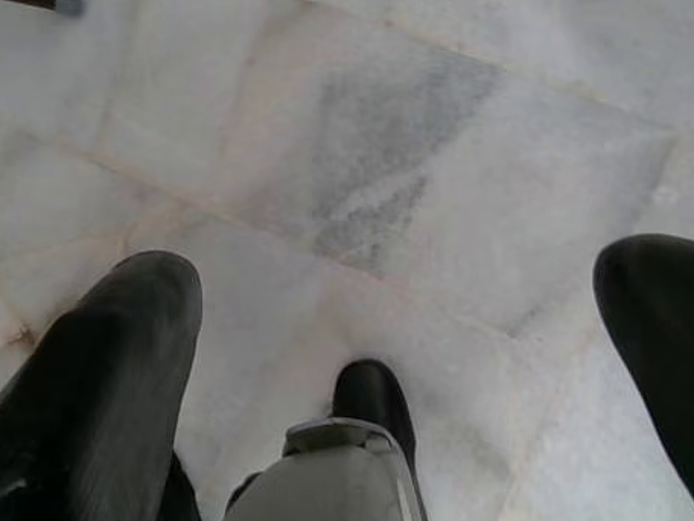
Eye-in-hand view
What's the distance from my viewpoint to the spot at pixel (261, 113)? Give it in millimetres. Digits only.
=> 635
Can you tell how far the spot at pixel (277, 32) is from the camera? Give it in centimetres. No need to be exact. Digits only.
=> 64
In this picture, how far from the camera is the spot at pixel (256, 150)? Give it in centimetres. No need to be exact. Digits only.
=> 63
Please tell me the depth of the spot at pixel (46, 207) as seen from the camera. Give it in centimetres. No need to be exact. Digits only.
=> 66
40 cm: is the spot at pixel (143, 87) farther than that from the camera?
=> Yes
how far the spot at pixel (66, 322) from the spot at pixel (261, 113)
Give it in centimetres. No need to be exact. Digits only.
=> 58
